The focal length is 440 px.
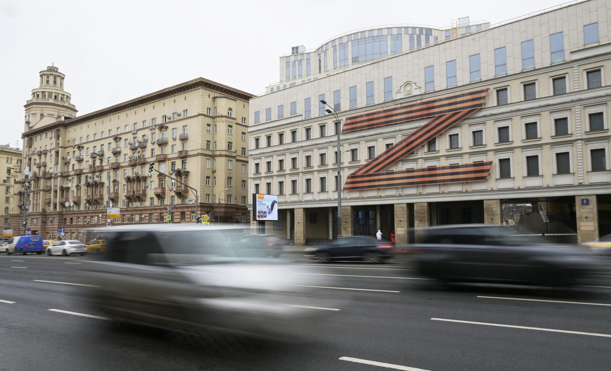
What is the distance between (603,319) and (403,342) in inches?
145

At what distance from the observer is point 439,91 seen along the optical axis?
37024 mm

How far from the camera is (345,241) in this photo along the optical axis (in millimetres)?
20262

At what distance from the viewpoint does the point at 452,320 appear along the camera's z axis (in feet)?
24.0

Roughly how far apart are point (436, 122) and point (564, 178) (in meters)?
10.4

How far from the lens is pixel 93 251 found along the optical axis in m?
8.03

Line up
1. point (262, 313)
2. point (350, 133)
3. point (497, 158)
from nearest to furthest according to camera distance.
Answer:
1. point (262, 313)
2. point (497, 158)
3. point (350, 133)

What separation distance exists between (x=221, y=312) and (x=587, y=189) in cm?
3226

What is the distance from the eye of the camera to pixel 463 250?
34.7ft

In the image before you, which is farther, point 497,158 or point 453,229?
point 497,158

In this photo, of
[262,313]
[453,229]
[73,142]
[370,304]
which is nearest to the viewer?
[262,313]

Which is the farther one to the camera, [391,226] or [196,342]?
[391,226]

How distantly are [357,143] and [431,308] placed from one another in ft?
111

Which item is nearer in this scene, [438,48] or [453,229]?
[453,229]

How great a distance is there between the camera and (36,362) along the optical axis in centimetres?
533

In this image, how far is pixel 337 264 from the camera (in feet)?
62.9

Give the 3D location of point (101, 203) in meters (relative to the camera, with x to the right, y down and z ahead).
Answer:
(-32.78, 2.95, 70.79)

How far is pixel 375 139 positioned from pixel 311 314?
3586 centimetres

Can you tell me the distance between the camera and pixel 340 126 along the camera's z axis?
43.2m

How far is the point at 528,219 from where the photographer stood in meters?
38.0

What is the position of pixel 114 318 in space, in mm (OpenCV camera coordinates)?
(-3013, 2101, 6963)

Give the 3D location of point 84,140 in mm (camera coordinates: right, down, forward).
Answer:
(-38187, -7846, 76363)

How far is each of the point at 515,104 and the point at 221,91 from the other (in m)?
40.4
